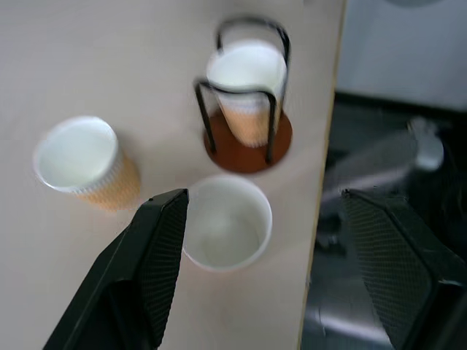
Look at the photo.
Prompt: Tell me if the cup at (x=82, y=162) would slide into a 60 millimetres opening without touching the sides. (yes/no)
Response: no

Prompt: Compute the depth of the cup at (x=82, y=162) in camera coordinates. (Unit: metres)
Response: 0.29

